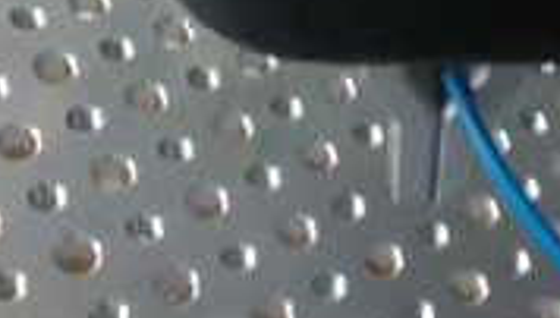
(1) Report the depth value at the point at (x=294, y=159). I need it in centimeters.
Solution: 21 cm
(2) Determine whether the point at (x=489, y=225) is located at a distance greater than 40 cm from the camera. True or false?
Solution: false
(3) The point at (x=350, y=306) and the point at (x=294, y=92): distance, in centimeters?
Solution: 5 cm
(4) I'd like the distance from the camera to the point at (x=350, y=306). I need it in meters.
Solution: 0.20 m
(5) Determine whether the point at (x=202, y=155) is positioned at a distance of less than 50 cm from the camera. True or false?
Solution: true
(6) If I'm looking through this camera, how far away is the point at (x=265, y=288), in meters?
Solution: 0.20 m
